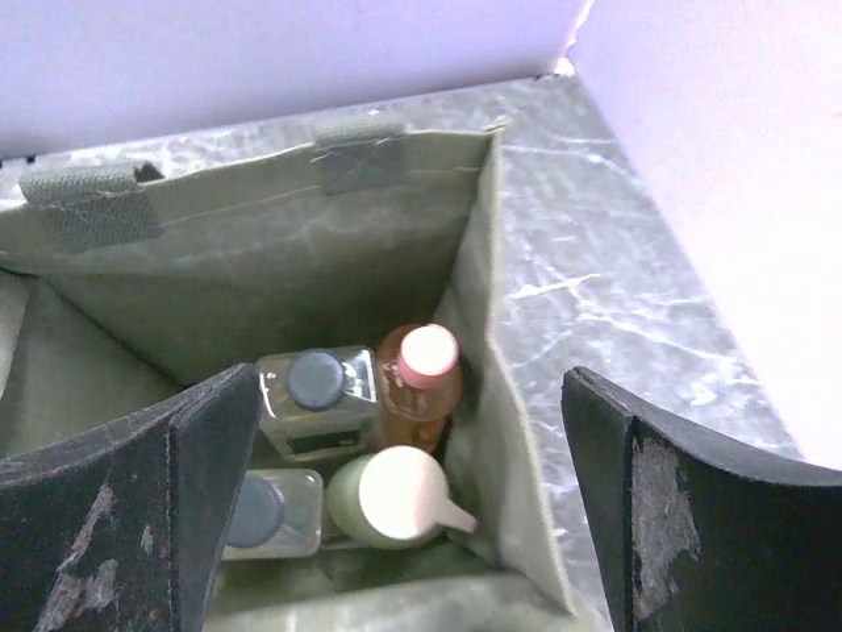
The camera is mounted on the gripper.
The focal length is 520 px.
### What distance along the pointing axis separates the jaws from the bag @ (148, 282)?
0.118m

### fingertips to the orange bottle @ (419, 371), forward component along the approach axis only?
0.073m

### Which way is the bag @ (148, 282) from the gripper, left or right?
left

